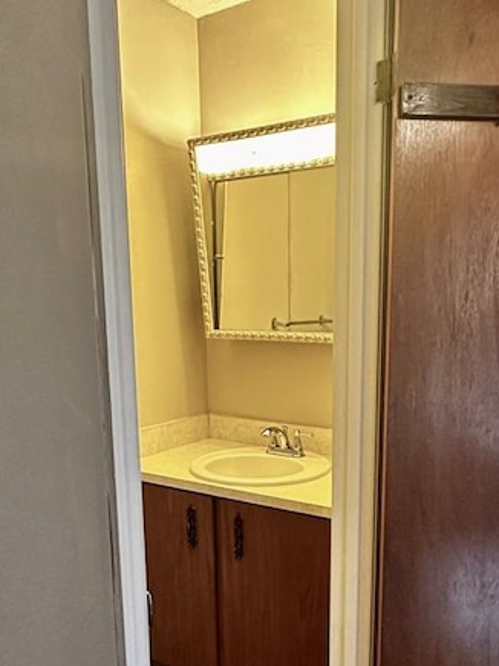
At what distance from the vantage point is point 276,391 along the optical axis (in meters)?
2.28

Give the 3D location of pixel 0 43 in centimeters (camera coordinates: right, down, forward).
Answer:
(-24, -28, 67)

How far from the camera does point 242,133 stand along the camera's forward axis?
89.5 inches

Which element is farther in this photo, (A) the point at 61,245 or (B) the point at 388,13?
(B) the point at 388,13

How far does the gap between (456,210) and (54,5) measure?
0.90 m

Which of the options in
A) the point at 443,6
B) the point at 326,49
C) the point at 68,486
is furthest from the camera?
the point at 326,49

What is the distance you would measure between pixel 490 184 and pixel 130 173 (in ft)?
4.29

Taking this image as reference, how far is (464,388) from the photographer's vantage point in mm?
1351

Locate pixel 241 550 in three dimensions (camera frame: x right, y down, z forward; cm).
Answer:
(-3, 66, 174)

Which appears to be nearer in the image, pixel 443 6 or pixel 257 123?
pixel 443 6

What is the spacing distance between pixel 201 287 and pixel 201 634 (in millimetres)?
1276

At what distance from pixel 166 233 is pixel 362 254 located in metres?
1.10

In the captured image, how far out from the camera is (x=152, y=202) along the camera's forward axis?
230cm

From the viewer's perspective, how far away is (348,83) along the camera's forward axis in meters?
1.43

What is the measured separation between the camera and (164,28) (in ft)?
7.77

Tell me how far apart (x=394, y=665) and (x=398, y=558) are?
0.95 ft

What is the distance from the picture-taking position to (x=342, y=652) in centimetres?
147

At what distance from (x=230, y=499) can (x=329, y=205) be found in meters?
1.04

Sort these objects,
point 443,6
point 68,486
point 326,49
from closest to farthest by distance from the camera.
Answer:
point 68,486 < point 443,6 < point 326,49

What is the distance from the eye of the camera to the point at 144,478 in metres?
1.93

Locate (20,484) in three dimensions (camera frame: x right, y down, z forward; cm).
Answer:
(-25, 17, 66)

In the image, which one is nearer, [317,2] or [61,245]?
[61,245]

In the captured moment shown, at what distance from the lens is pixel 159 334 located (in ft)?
7.59
